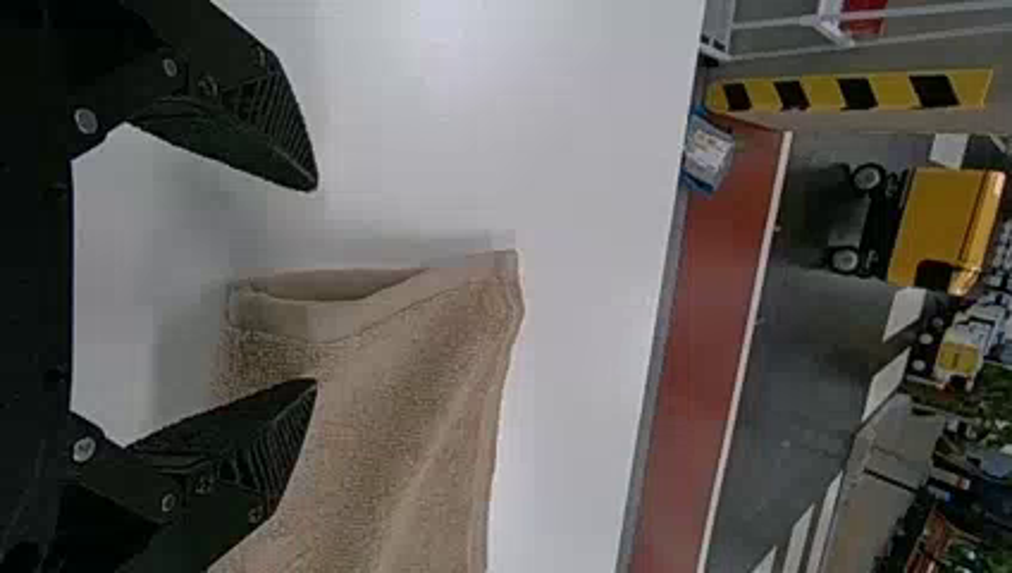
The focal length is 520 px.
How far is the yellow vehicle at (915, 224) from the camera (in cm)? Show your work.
Physical span ≈ 71.3 cm
Edge pixels: (902, 286), (927, 169)
Span in pixels = √((927 − 902)² + (286 − 169)²) = 120 px
Depth = focal length × physical span / span in pixels = 520 × 71.3 / 120 = 309.0 cm
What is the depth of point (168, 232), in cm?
19.7
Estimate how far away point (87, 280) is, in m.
0.184
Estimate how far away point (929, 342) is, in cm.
691.0
